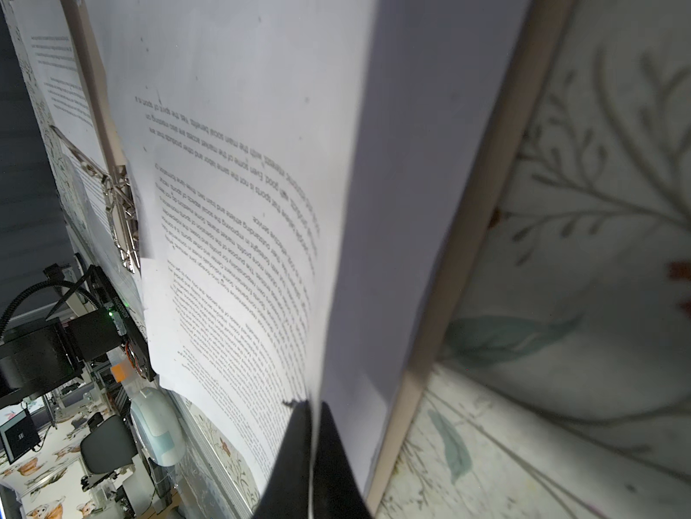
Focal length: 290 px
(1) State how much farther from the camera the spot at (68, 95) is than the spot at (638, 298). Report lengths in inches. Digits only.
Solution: 6.8
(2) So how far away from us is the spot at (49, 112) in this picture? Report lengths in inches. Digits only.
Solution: 12.8
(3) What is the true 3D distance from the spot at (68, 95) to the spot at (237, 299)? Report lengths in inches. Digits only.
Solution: 10.7
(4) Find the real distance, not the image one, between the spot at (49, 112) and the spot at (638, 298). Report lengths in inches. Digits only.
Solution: 21.1
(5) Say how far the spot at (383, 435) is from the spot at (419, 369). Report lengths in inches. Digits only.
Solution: 1.5
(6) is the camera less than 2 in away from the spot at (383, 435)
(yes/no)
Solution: no
